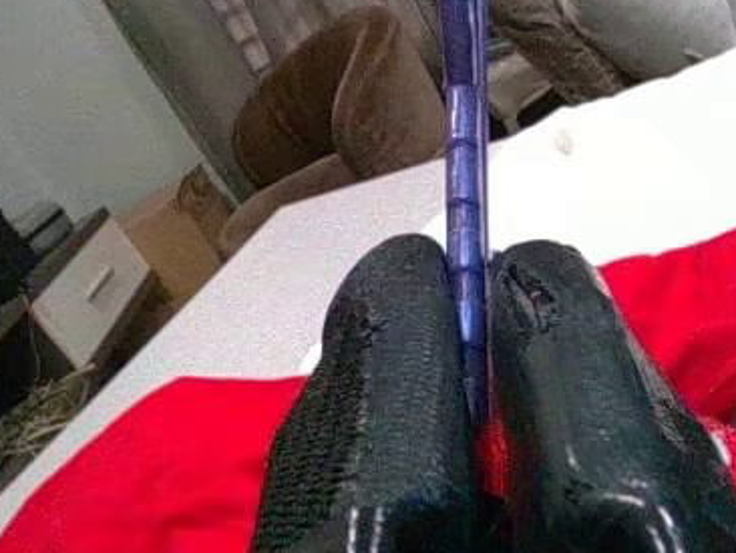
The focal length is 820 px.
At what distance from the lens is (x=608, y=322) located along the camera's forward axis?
0.240 ft

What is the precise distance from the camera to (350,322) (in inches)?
3.00

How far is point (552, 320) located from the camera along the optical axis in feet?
0.24

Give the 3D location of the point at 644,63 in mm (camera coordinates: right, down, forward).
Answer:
(350, -270, 1009)

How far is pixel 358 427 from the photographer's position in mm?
63

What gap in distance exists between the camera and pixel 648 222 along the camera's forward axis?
458 mm

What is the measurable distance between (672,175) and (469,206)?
428 millimetres

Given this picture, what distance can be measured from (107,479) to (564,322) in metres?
0.50

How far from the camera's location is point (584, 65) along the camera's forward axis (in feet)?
3.36

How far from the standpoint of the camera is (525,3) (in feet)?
3.30

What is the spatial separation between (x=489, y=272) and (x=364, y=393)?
0.089ft

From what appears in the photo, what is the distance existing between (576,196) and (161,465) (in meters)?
0.31

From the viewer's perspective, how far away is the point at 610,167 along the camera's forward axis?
539mm

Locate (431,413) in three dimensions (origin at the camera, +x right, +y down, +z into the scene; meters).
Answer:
(0.005, 0.011, 0.064)

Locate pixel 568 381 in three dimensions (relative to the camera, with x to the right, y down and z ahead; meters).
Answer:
(0.016, 0.008, 0.066)

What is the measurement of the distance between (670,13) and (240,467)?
80.4cm

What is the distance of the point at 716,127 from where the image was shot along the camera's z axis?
0.50 m

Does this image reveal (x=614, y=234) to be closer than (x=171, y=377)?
Yes
